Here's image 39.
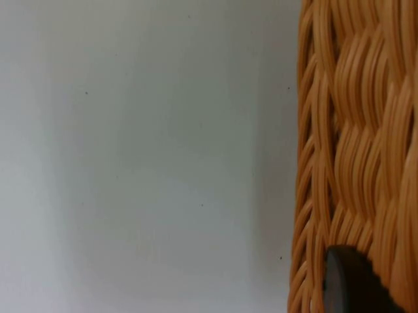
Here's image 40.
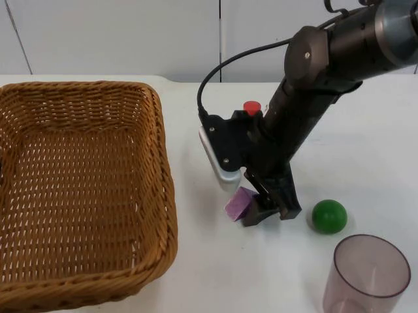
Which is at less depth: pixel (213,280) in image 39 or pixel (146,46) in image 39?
pixel (146,46) in image 39
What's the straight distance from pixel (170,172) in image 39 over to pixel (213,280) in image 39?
88 mm
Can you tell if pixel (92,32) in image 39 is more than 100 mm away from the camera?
yes
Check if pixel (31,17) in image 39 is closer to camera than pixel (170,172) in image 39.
yes
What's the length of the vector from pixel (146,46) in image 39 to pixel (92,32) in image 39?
31 mm
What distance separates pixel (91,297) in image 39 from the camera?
246 mm
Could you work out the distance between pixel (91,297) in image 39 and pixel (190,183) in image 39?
92 mm
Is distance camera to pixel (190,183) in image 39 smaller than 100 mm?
no
